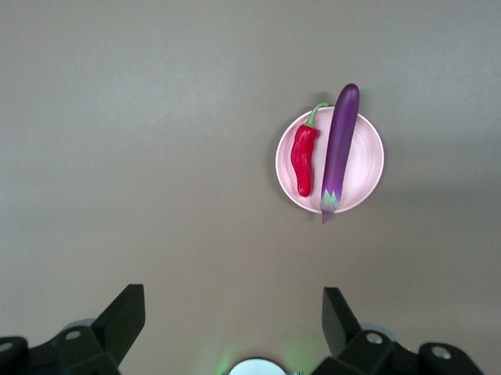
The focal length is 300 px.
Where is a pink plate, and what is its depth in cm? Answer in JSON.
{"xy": [365, 159], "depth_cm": 57.5}
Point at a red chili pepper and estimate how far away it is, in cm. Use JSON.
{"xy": [301, 152], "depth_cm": 54.2}
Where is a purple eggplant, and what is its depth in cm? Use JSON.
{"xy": [347, 105], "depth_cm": 49.6}
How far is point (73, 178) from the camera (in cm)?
62.9
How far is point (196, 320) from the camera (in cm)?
69.1
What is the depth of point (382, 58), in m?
0.538
